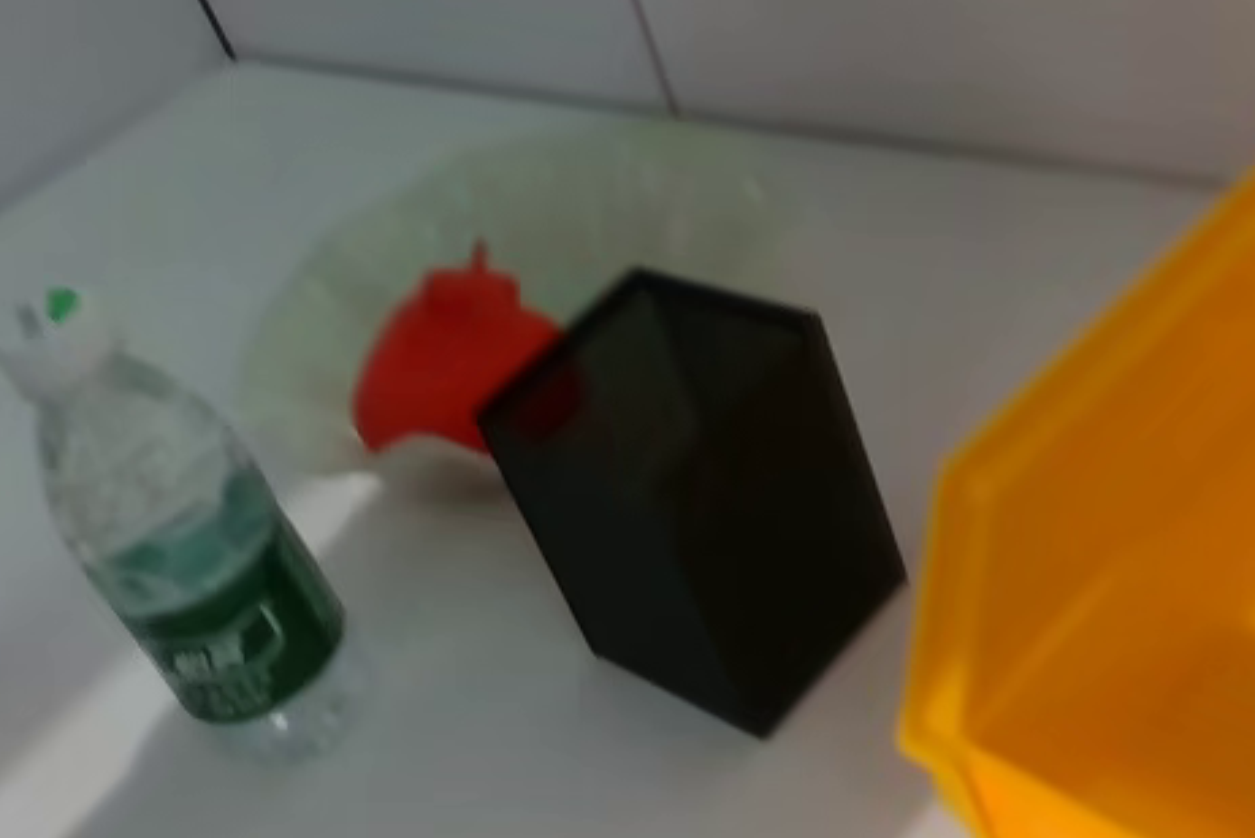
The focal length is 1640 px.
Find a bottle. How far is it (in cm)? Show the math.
Location: (177, 554)
Opposite edges: (91, 580), (258, 469)
Span in pixels = √((258 − 91)² + (580 − 469)²) = 201 px
Real span ≈ 5.8 cm
Depth = focal length × real span ÷ span in pixels = 1640 × 5.8 ÷ 201 = 47.3 cm
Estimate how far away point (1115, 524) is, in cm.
38.9
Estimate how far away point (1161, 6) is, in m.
0.56
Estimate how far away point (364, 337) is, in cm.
67.6
